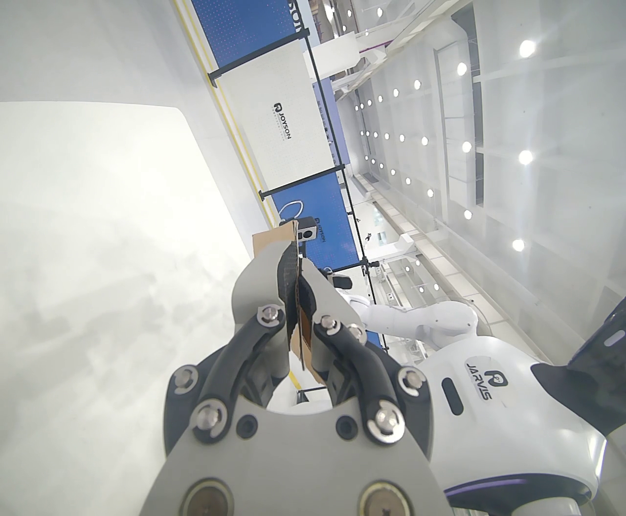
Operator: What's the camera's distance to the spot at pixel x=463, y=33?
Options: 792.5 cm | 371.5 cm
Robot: 371.5 cm
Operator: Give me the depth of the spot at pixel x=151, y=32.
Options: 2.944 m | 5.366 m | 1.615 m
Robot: 1.615 m
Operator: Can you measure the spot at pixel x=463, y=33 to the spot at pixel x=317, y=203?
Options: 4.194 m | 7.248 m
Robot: 4.194 m
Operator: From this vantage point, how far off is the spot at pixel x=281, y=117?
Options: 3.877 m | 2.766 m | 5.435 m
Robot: 2.766 m
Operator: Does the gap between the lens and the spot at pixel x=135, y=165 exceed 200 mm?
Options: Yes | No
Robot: Yes
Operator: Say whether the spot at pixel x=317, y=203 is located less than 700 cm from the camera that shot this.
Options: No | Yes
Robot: Yes
